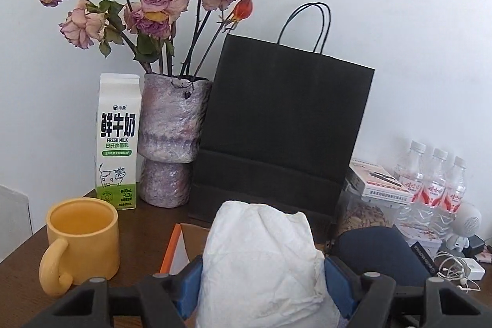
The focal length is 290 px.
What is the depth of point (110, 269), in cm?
32.2
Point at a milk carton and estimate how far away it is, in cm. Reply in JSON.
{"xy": [117, 142], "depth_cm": 43.5}
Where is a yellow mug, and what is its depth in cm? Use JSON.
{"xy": [83, 242], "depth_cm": 27.6}
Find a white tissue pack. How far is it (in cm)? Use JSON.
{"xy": [262, 273], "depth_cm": 13.0}
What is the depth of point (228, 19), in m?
0.33
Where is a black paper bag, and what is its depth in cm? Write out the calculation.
Location: (281, 124)
Edge pixels: (203, 123), (349, 159)
Span in pixels = √((349 − 203)² + (159 − 123)²) = 150 px
Real span ≈ 25.4 cm
Depth = focal length × real span / span in pixels = 290 × 25.4 / 150 = 49.1 cm
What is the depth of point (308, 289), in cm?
12.9
